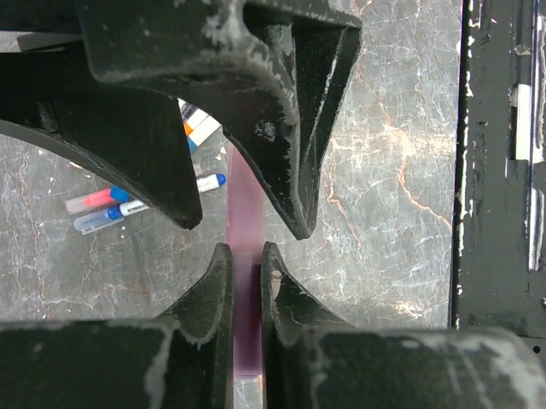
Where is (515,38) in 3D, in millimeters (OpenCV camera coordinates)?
(222, -152, 346)

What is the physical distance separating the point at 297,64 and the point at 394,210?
24.7 cm

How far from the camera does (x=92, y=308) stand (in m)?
0.310

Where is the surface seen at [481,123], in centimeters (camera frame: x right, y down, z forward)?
(18.8, -7.4, 34.1)

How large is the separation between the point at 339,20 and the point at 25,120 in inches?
3.36

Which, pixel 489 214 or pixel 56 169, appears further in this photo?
pixel 489 214

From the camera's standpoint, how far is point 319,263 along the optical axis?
325 mm

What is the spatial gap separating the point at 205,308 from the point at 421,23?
35.6 cm

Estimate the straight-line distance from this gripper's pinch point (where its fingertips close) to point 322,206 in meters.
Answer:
0.187

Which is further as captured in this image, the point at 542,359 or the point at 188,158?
the point at 542,359

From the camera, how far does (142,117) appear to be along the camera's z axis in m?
0.134

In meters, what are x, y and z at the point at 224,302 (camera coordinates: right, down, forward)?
(-0.012, 0.024, 0.089)

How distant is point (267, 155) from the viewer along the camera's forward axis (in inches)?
3.77

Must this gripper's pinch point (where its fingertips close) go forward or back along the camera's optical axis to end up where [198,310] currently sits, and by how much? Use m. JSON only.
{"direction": "back", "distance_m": 0.067}

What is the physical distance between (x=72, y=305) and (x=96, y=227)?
7.1 centimetres

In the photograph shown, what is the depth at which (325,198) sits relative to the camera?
0.328 meters

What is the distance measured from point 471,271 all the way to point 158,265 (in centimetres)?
27.5

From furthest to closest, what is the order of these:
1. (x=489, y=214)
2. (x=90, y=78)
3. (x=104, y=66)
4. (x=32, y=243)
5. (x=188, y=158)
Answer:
(x=489, y=214) > (x=32, y=243) > (x=188, y=158) > (x=90, y=78) > (x=104, y=66)

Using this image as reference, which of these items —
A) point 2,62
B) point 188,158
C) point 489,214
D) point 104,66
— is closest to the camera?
point 104,66

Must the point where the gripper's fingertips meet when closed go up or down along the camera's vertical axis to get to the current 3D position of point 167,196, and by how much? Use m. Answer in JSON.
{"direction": "up", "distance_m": 0.022}

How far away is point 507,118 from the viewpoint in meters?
0.342

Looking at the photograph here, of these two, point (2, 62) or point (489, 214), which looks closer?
point (2, 62)

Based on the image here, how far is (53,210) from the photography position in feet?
1.025

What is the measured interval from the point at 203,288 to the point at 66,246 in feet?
0.884

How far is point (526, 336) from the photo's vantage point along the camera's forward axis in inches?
12.88

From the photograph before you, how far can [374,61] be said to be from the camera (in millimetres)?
338

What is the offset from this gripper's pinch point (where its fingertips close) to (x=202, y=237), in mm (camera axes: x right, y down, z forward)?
(-52, 10, 171)
